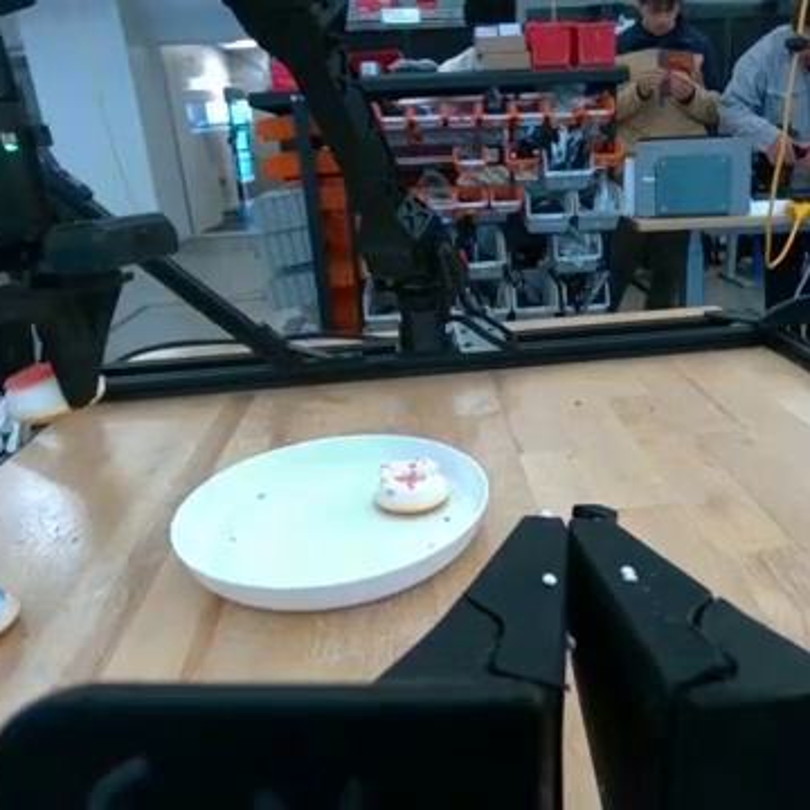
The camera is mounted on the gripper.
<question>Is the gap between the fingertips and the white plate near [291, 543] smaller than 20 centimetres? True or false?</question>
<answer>False</answer>
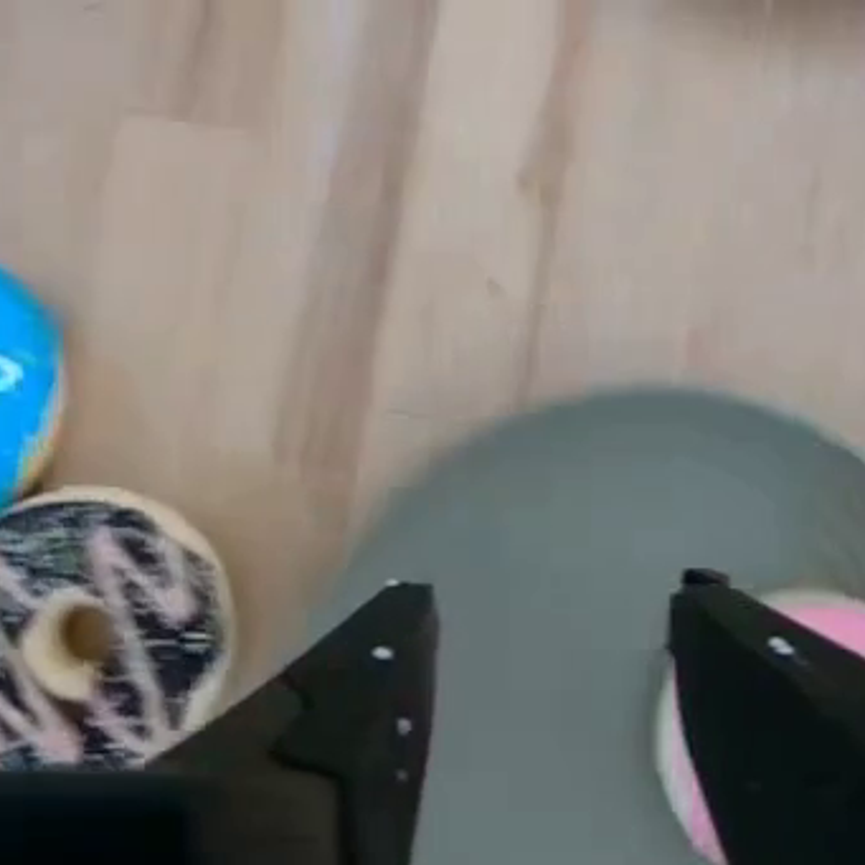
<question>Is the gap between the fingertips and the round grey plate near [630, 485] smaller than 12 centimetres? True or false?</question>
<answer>False</answer>
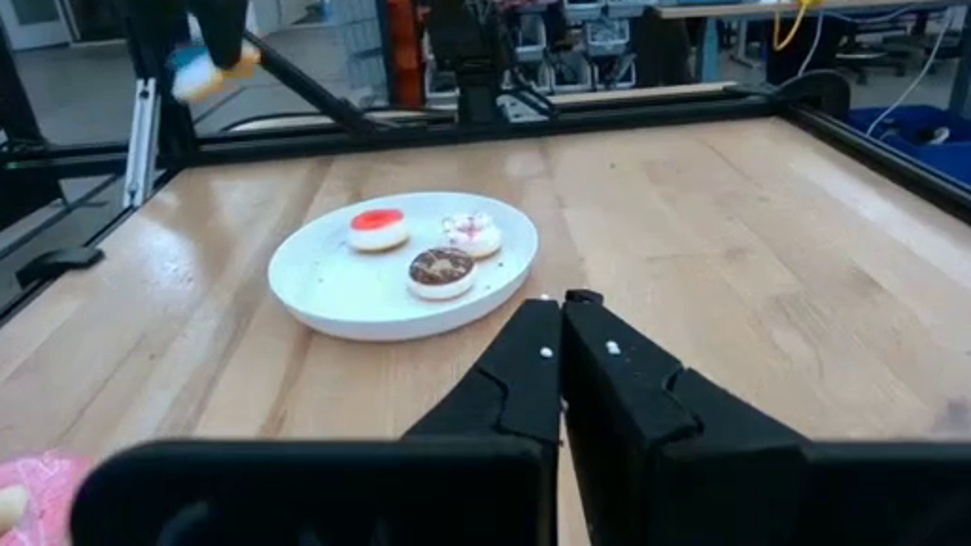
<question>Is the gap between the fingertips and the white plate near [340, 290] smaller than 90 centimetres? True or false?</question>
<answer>True</answer>
